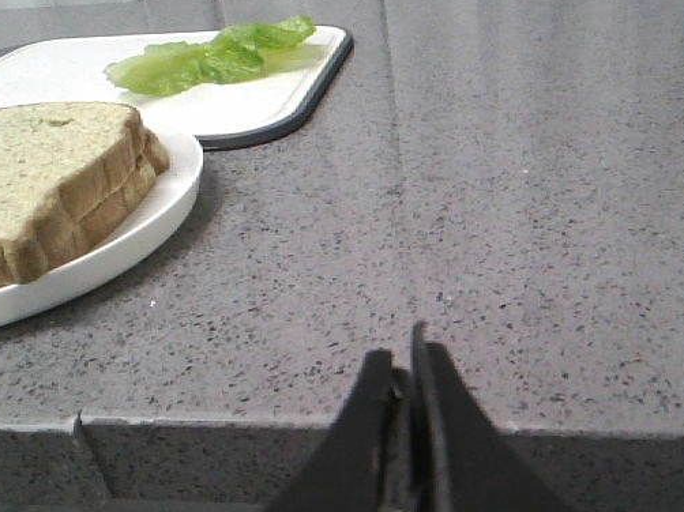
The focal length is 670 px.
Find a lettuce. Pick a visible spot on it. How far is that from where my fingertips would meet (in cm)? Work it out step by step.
Where the fingertips would meet: at (412, 399), depth ~ 11.7 cm
Lettuce: at (168, 68), depth ~ 46.6 cm
Forward = object depth - fingertip depth = 46.6 - 11.7 = 34.9 cm
Right of the fingertips ~ -16.0 cm
Down from the fingertips ~ -13.4 cm
Distance = sqrt(forward**2 + right**2 + down**2) = sqrt(34.9**2 + (-16.0)**2 + (-13.4)**2) = 40.7 cm
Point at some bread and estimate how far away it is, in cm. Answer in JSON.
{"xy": [55, 170], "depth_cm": 28.0}
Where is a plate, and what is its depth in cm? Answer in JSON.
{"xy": [168, 204], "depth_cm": 28.7}
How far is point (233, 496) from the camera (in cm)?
21.6
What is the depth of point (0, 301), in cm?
23.8
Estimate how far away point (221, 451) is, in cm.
20.9
